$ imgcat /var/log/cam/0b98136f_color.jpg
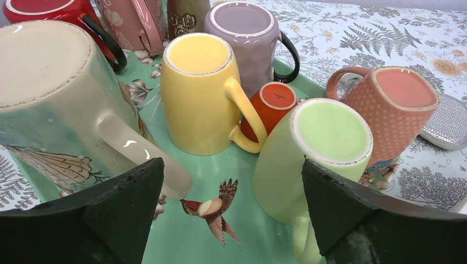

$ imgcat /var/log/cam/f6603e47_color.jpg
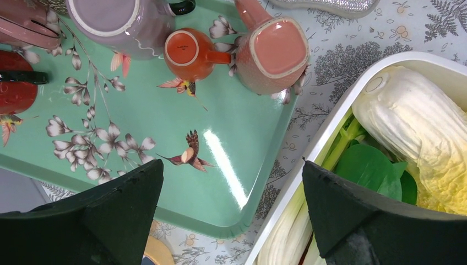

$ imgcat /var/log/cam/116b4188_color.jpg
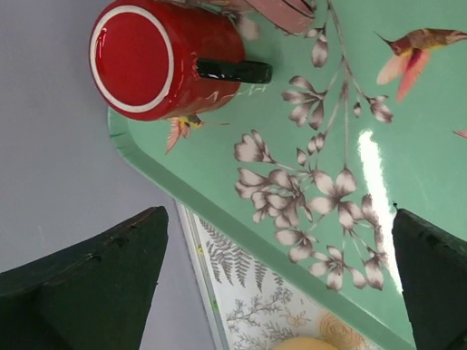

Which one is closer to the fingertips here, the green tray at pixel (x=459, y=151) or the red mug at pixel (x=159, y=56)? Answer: the red mug
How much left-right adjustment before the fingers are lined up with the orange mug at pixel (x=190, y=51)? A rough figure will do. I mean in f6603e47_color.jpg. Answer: left by 5cm
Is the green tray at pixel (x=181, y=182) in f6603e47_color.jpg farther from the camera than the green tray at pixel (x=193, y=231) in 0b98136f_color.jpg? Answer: yes
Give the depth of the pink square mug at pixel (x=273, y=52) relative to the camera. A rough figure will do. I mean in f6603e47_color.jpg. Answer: 21cm
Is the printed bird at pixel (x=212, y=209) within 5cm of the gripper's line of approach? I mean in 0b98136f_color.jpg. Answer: no
